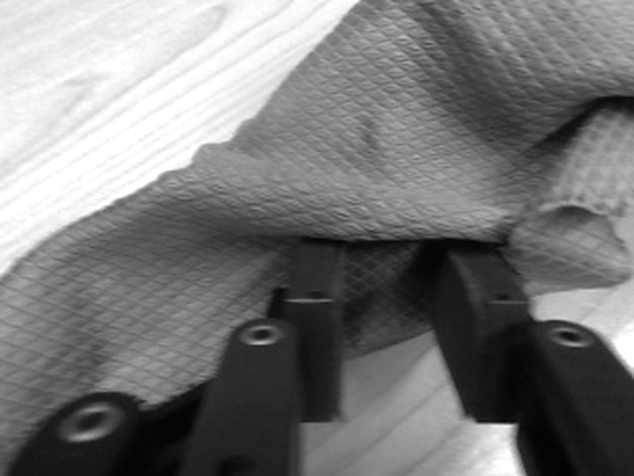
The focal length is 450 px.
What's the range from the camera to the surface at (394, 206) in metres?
0.084
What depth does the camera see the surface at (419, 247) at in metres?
0.091
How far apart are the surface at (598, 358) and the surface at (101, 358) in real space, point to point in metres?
0.091
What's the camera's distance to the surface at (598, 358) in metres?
0.060
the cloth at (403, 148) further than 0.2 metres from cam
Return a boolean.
False
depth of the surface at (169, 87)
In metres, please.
0.138
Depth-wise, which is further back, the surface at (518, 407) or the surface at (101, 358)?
surface at (101, 358)
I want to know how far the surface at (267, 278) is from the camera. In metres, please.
0.093
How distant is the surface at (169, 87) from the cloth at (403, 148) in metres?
0.083
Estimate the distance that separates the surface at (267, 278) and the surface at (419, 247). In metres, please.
0.032
